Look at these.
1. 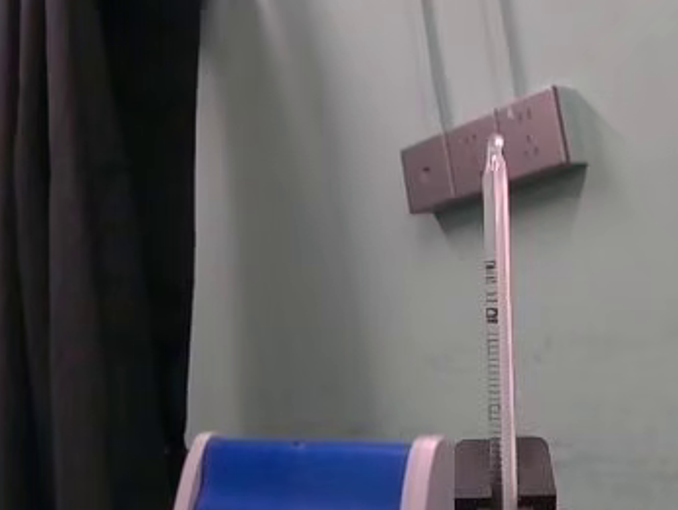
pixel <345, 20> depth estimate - 1148 mm
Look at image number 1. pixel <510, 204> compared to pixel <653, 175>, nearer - pixel <653, 175>
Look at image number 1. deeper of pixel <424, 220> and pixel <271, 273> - pixel <271, 273>
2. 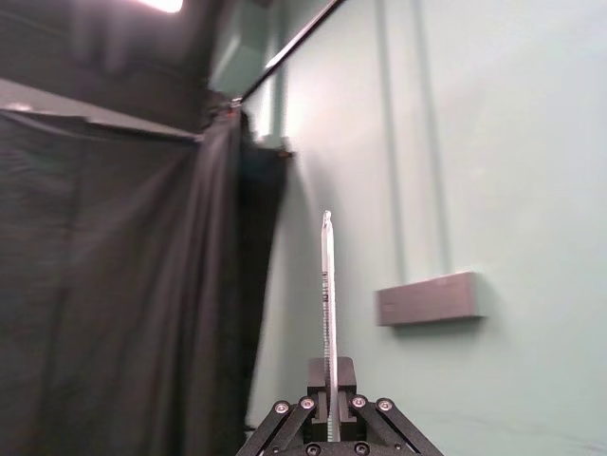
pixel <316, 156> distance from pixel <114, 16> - 2719 mm
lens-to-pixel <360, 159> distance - 1128 mm
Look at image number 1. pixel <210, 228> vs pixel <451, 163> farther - pixel <210, 228>
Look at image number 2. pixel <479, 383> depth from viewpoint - 704 mm
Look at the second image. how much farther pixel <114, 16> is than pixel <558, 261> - 2368 mm
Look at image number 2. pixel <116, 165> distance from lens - 1269 mm
